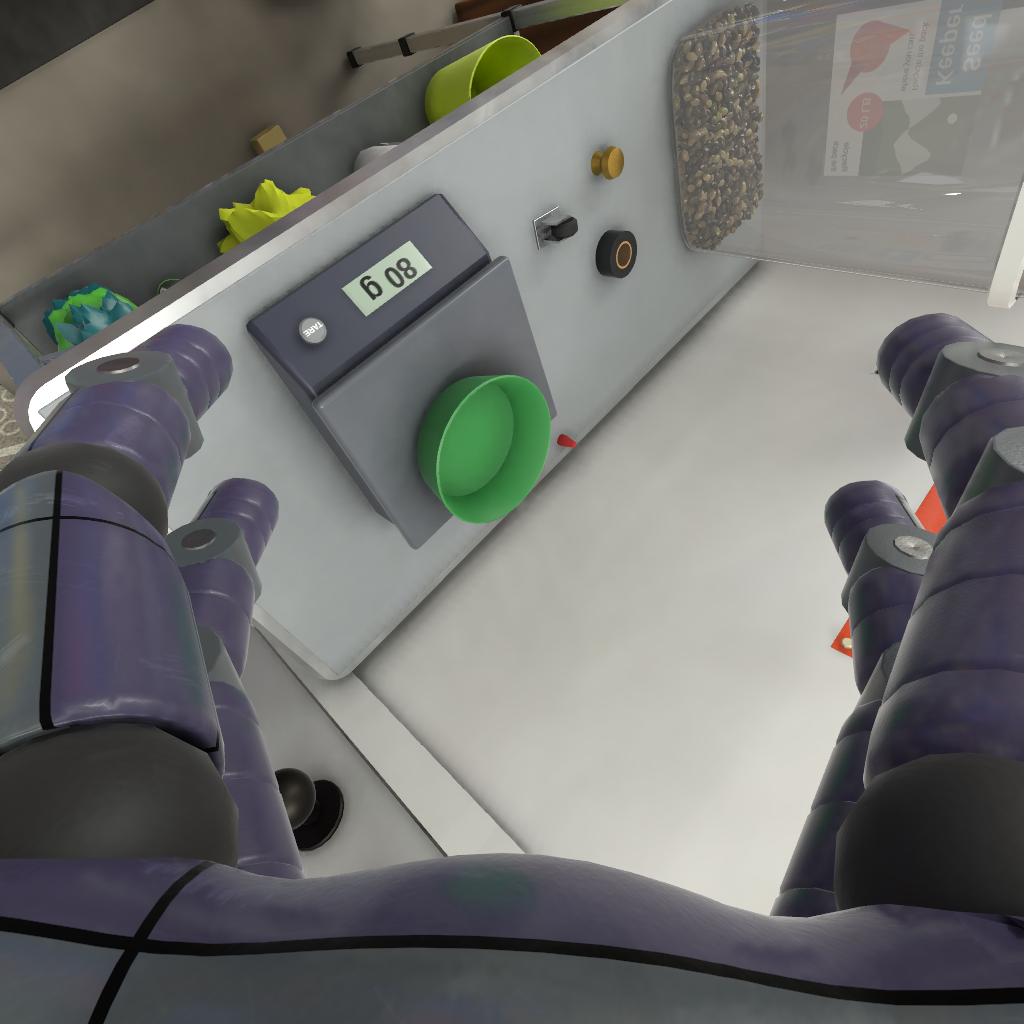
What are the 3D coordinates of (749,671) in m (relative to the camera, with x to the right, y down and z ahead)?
(0.219, 0.147, 0.531)

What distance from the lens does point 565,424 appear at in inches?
29.87

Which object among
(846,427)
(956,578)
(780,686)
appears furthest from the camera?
(846,427)

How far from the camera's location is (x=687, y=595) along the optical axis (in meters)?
0.602

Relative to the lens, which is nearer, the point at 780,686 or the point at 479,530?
the point at 780,686

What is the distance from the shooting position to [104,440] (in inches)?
3.56

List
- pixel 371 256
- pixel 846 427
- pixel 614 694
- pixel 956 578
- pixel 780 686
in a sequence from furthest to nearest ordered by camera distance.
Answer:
1. pixel 846 427
2. pixel 614 694
3. pixel 780 686
4. pixel 371 256
5. pixel 956 578

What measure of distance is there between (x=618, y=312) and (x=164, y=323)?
0.531m

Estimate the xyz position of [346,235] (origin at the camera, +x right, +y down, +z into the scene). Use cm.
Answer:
(-13.5, -22.5, 46.8)

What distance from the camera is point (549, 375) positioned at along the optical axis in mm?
701

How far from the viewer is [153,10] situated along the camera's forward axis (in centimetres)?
102.4

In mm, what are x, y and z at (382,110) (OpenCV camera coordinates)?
(-193, -598, 857)

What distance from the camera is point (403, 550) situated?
64.0 centimetres

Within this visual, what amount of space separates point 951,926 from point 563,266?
2.254 feet

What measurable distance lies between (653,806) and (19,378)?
60.8 centimetres

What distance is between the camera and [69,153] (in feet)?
3.337

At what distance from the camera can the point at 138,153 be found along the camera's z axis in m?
1.082

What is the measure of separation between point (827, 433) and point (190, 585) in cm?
72.5

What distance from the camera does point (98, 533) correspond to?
68mm

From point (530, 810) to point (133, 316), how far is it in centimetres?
49.8

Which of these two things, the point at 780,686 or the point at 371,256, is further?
the point at 780,686

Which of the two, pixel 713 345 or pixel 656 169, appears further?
pixel 713 345

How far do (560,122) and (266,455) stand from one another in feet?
1.427
